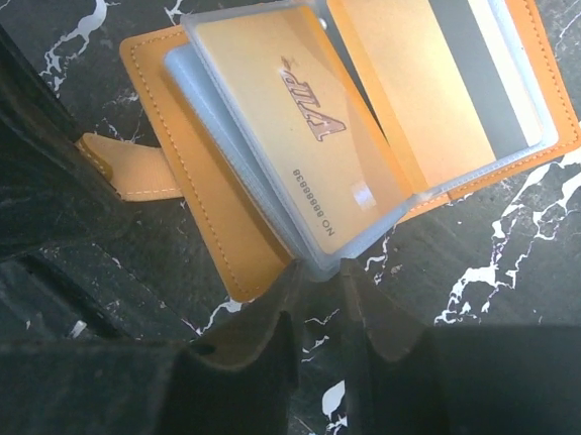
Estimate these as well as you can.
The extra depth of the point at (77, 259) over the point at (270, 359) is 0.14 meters.
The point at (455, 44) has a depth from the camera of 0.16 meters.
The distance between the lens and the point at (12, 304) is 0.23 meters.
